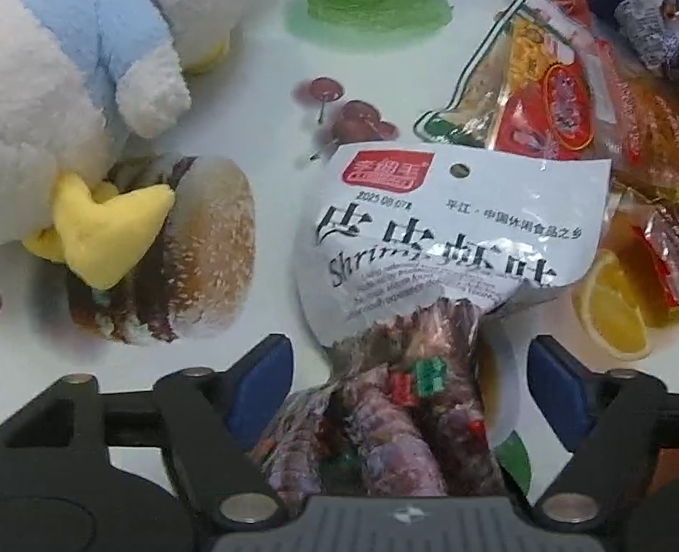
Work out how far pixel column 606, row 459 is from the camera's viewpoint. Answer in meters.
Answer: The camera is 0.072 m from pixel column 606, row 459.
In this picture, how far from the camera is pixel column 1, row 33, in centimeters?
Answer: The depth is 13.5 cm.
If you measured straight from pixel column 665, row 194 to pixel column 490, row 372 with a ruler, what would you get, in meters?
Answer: Around 0.134 m.
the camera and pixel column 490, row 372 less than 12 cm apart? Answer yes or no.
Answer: No.
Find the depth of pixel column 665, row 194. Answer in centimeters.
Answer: It's about 23.4 cm away.
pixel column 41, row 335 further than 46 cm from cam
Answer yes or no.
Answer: No.
